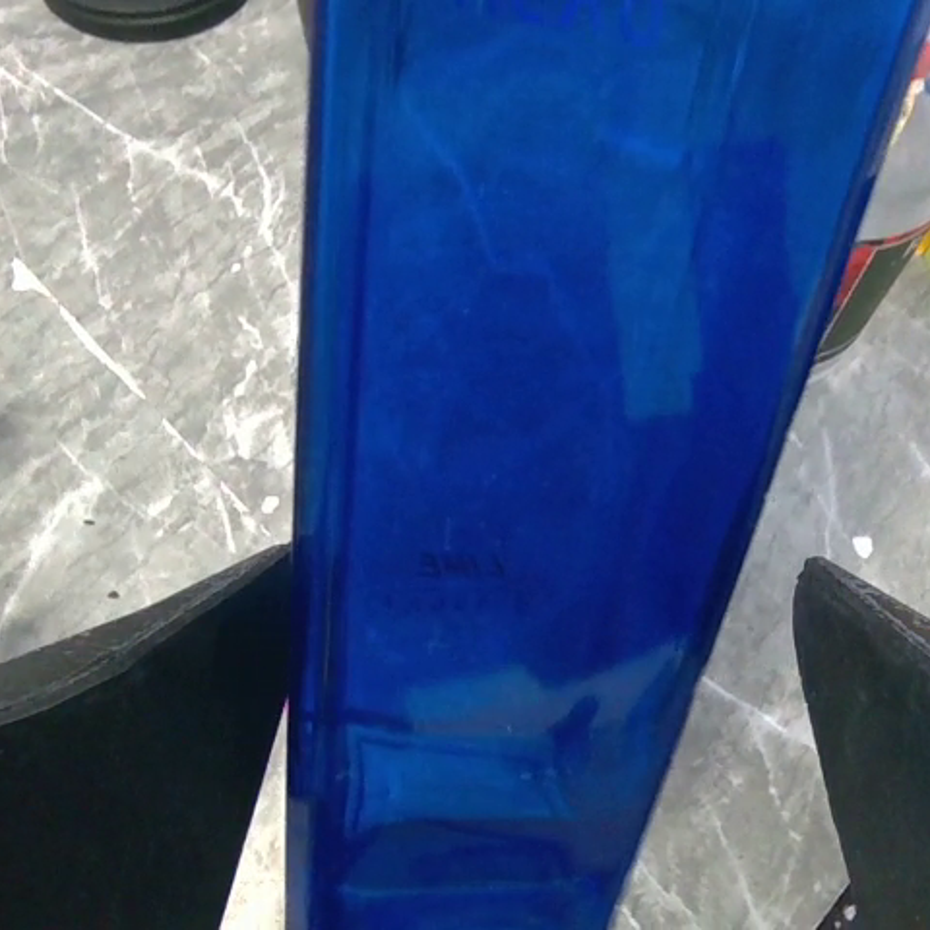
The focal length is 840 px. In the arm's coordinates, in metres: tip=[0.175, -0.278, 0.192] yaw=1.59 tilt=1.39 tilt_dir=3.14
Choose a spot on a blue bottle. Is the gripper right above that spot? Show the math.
Blue bottle: at (593, 169)
Where the gripper would land: (548, 568)
Gap right in the picture ≈ -0.002 m
Gap up in the picture ≈ 0.015 m
Picture right, in the arm's axes = (cos(yaw), sin(yaw)) = (cos(1.59), sin(1.59)) = (-0.019, 1.000)
Picture up, in the arm's axes = (-sin(yaw), cos(yaw)) = (-1.000, -0.019)
Move = gap right × picture right + gap up × picture up = -0.002 × (-0.019, 1.000) + 0.015 × (-1.000, -0.019) = (-0.015, -0.002) m
Goal = tip + move = (0.175, -0.278) + (-0.015, -0.002) = (0.160, -0.280) m
Length of the move = √((-0.015)² + (-0.002)²) = 0.015 m
Lined up (within 0.02 m)? 0.015 < 0.02, so yes
